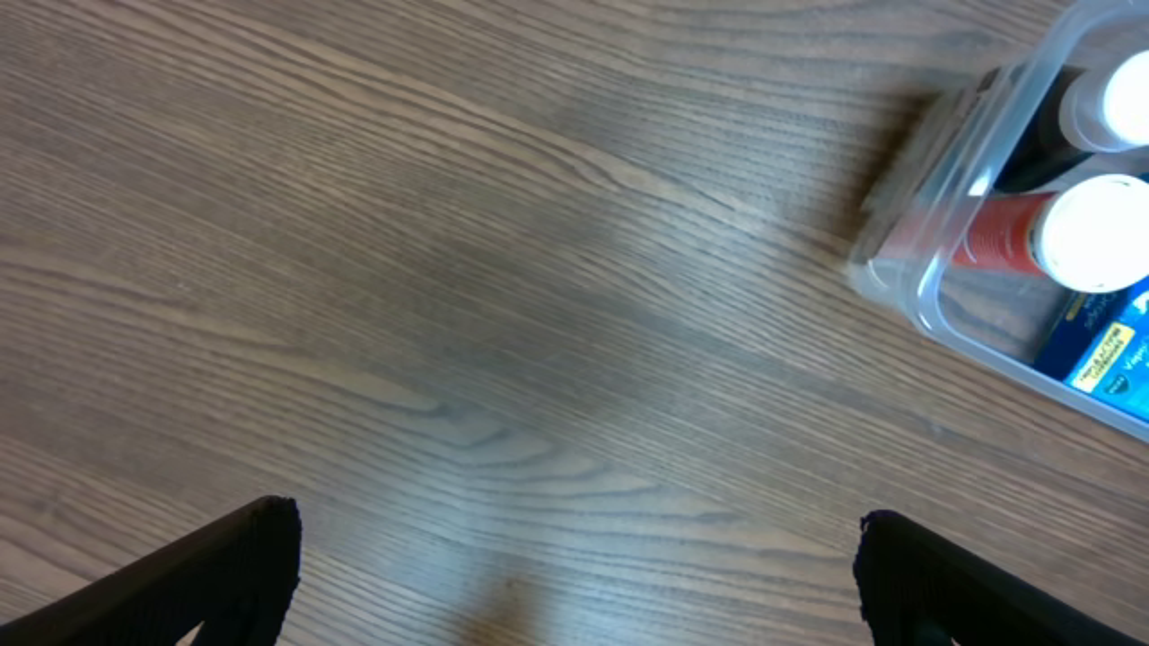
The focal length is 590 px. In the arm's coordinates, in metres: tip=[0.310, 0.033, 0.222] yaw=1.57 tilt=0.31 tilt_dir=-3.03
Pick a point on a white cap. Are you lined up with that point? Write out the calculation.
White cap: pixel (1090, 232)
Going straight down, the gripper lands at: (589, 325)
Error right in the picture ≈ 0.152 m
Error up in the picture ≈ 0.051 m
Picture right, in the arm's axes = (cos(yaw), sin(yaw)) = (cos(1.57), sin(1.57)) = (0.001, 1.000)
Picture up, in the arm's axes = (-sin(yaw), cos(yaw)) = (-1.000, 0.001)
Move = error right × picture right + error up × picture up = 0.152 × (0.001, 1.000) + 0.051 × (-1.000, 0.001) = (-0.051, 0.152) m
Goal = tip + move = (0.310, 0.033) + (-0.051, 0.152) = (0.259, 0.185) m
Distance to move = √((-0.051)² + 0.152²) = 0.160 m
Lined up (within 0.02 m)? 0.160 ≥ 0.02, so no
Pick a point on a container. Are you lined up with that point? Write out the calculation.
Container: pixel (982, 311)
Going straight down, the gripper lands at: (589, 325)
Error right in the picture ≈ 0.213 m
Error up in the picture ≈ 0.012 m
Picture right, in the arm's axes = (cos(yaw), sin(yaw)) = (cos(1.57), sin(1.57)) = (0.001, 1.000)
Picture up, in the arm's axes = (-sin(yaw), cos(yaw)) = (-1.000, 0.001)
Move = error right × picture right + error up × picture up = 0.213 × (0.001, 1.000) + 0.012 × (-1.000, 0.001) = (-0.012, 0.213) m
Goal = tip + move = (0.310, 0.033) + (-0.012, 0.213) = (0.298, 0.246) m
Distance to move = √((-0.012)² + 0.213²) = 0.213 m
Lined up (within 0.02 m)? 0.213 ≥ 0.02, so no
